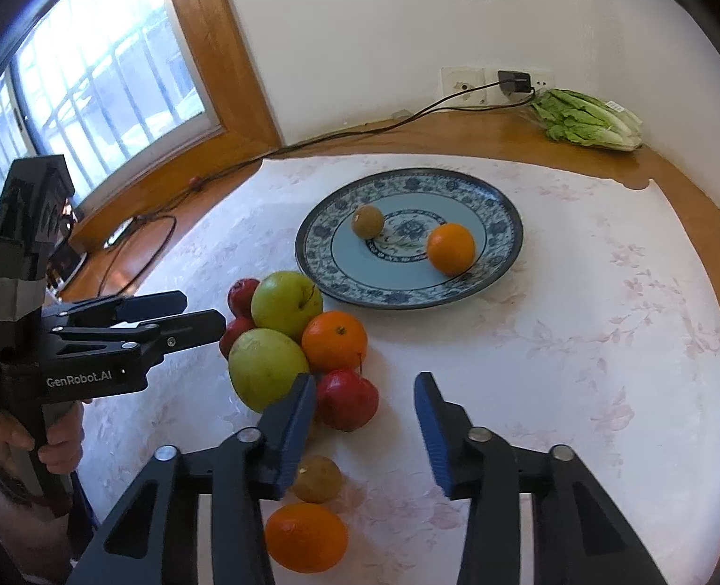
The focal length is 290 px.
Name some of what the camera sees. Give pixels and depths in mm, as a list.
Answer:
- orange [306, 536]: 83 mm
- kiwi [317, 479]: 110 mm
- red apple [347, 400]: 126 mm
- plate [502, 211]: 207 mm

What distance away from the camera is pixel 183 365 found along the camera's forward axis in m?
0.194

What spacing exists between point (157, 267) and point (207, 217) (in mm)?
100

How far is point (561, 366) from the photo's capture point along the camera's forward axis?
130 mm

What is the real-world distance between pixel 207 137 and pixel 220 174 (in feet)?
0.286

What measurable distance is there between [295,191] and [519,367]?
0.306 metres

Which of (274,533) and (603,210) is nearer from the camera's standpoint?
(274,533)

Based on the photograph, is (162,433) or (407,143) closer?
(162,433)

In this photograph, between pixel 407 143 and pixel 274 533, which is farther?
pixel 407 143

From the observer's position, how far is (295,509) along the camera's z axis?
0.096 m

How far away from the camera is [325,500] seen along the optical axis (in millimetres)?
108

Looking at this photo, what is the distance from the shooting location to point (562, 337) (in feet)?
0.463

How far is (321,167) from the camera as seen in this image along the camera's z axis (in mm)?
375

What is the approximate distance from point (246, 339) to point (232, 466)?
0.288 ft

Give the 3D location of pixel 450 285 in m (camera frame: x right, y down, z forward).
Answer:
(0.058, -0.005, 0.179)

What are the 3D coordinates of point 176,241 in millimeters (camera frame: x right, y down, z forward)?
(-267, -77, 358)

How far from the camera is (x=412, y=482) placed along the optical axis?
0.376 feet

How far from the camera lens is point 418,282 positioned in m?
0.189
